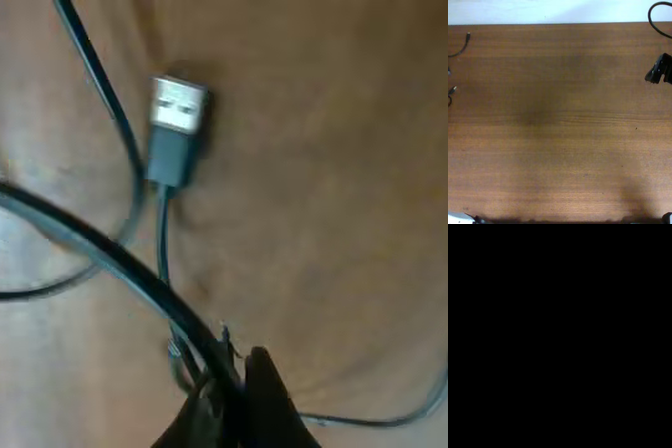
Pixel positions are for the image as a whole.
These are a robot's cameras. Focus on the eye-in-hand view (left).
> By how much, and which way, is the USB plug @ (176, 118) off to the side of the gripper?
left by 19 millimetres
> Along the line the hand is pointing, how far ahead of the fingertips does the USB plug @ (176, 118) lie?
43 millimetres
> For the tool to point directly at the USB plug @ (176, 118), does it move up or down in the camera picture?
up
